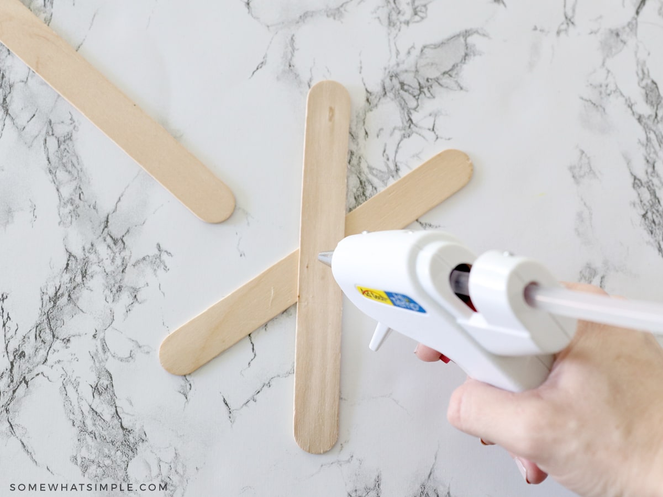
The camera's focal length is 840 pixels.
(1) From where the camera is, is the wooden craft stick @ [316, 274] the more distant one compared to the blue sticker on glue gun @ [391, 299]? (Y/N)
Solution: Y
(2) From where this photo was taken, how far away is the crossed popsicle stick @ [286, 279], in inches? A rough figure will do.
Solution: It's 14 inches away.
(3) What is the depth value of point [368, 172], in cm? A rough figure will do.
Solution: 36 centimeters, roughly.
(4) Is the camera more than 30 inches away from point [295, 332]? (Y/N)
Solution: N
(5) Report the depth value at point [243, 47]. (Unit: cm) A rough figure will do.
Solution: About 36 centimeters.
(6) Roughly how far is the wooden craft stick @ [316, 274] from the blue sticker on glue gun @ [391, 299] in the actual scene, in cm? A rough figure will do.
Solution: I'd say 8 centimeters.
